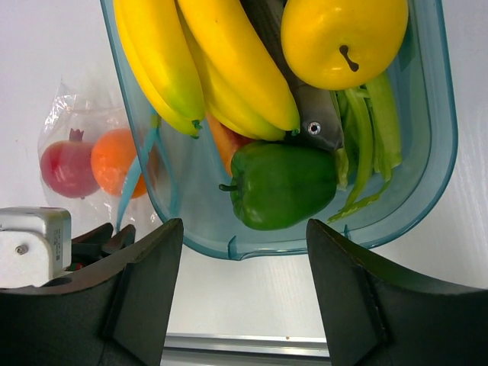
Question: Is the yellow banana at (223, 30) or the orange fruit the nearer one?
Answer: The yellow banana.

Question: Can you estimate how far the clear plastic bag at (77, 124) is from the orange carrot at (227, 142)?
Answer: 264 mm.

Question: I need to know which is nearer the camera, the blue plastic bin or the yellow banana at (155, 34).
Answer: The yellow banana.

